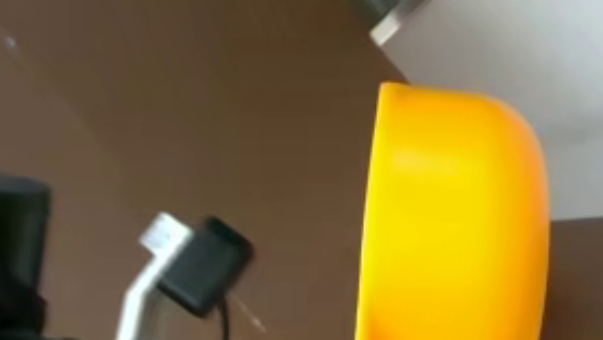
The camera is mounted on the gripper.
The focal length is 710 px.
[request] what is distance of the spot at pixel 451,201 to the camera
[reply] approx. 10.3 centimeters
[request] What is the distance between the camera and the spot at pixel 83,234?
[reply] approx. 96.3 centimeters
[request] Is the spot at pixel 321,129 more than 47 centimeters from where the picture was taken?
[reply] yep
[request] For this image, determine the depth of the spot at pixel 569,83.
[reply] approx. 76.9 centimeters
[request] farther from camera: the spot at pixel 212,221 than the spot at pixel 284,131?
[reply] nope
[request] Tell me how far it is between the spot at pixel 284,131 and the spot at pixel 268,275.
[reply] approx. 20.7 centimeters
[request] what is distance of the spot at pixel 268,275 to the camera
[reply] approx. 99.3 centimeters
